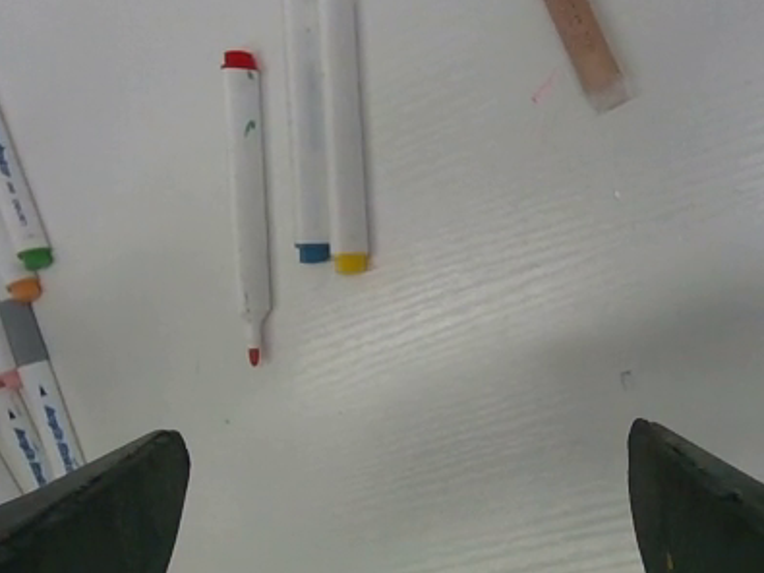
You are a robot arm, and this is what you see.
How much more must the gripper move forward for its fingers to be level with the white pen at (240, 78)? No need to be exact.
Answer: roughly 16 cm
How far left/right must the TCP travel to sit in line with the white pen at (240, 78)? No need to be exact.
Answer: 6 cm left
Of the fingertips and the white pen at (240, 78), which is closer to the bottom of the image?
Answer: the fingertips
